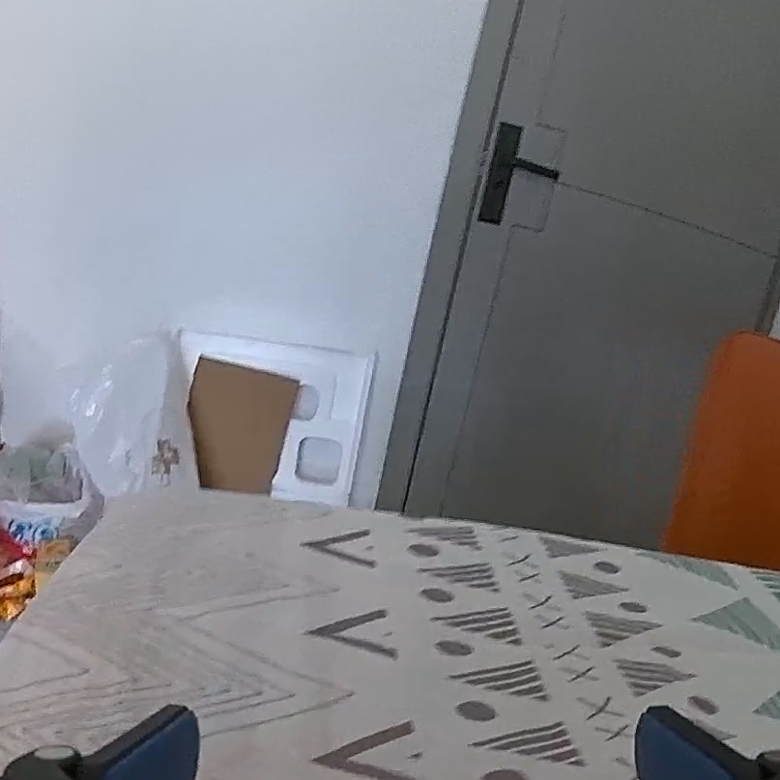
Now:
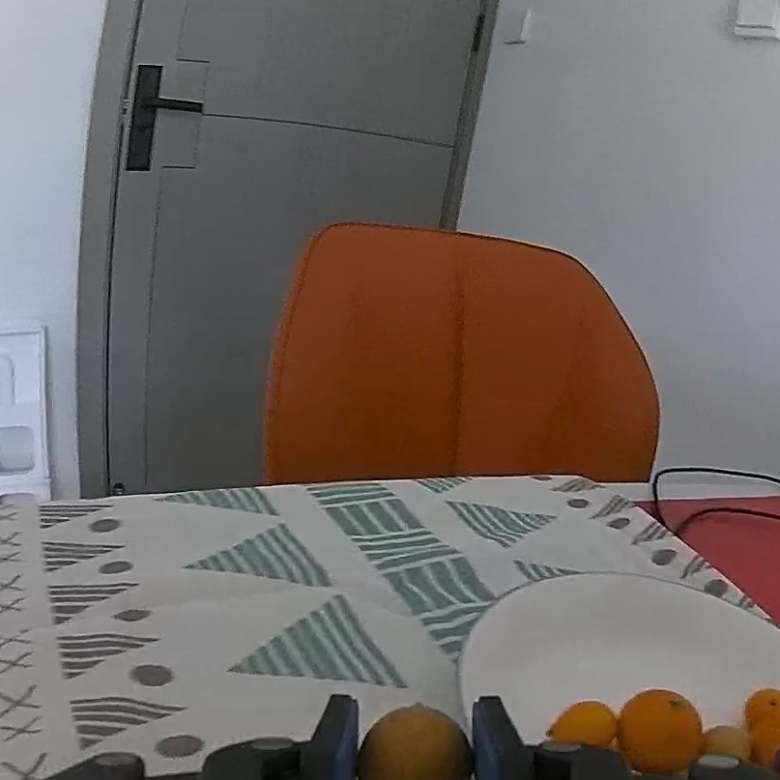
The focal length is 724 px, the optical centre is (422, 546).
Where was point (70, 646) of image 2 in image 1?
[626, 668]
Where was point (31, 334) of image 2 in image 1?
[359, 357]
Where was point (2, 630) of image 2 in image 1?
[556, 642]
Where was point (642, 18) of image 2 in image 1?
out of view
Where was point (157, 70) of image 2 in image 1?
[517, 130]
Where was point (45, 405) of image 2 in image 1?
[360, 426]
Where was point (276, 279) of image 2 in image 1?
[601, 355]
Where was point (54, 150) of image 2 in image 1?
[409, 185]
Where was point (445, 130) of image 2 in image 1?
[769, 241]
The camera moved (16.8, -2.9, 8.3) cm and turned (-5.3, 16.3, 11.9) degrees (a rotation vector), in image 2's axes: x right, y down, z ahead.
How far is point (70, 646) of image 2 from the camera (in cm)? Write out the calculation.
Match in image 1: (626, 668)
Lens distortion: too large to triangulate
Depth ≈ 30.0 cm
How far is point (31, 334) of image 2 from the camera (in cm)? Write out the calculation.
Match in image 1: (359, 357)
Lens distortion: too large to triangulate
Depth ≈ 132.6 cm
